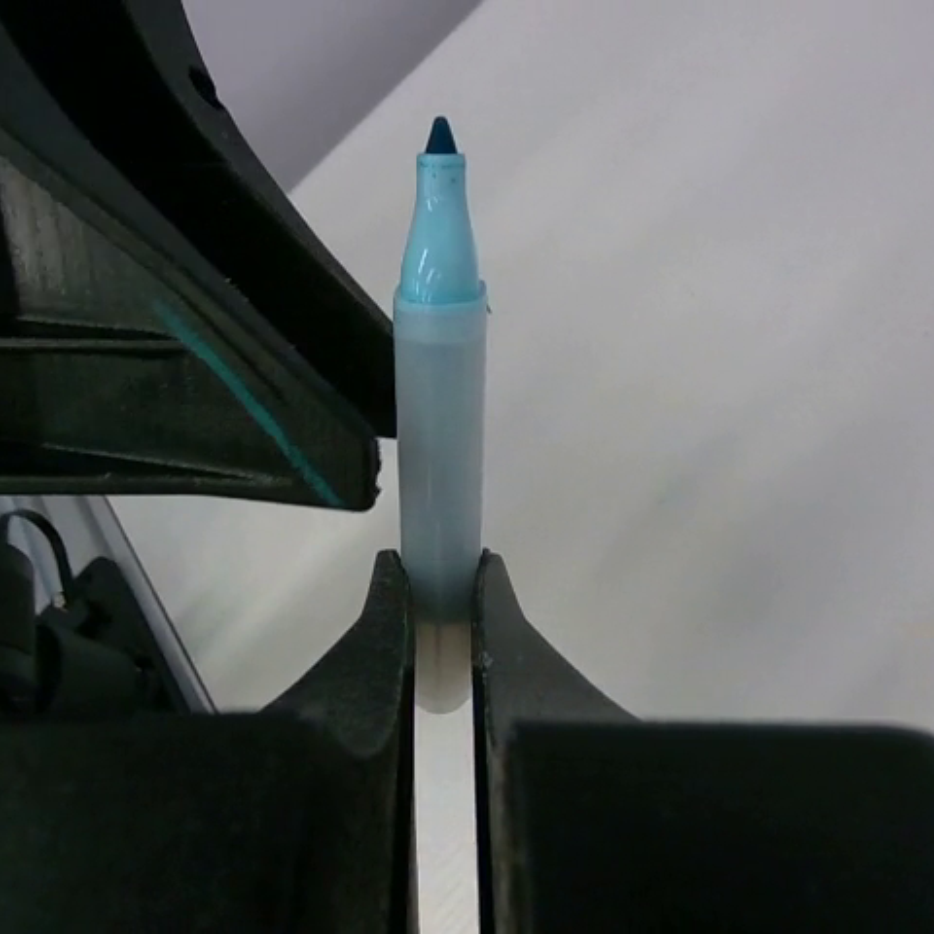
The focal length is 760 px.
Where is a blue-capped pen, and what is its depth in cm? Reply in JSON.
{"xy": [438, 300], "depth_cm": 11.1}
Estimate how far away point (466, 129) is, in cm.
52.1
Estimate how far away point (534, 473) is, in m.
0.37
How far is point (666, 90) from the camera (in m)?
0.45
